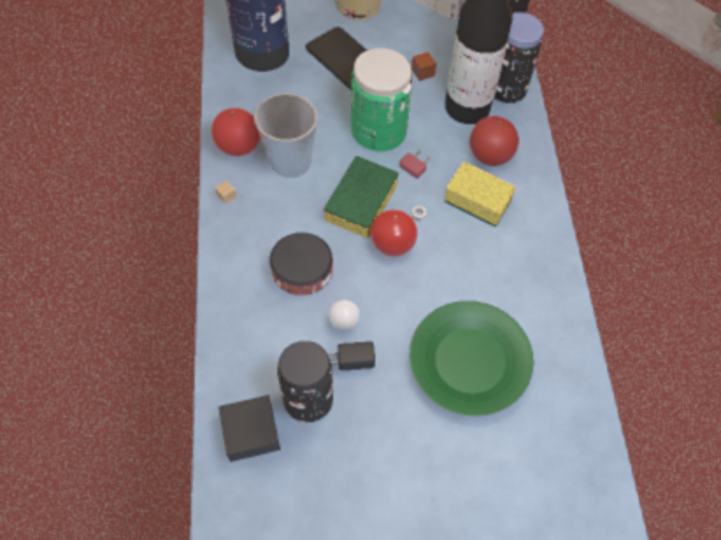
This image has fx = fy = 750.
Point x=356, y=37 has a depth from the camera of 1.29 meters.
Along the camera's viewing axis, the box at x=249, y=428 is 0.92 meters out.
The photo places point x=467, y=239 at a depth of 1.09 meters.
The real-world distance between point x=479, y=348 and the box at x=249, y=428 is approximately 0.32 meters.
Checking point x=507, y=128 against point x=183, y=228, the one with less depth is point x=507, y=128.
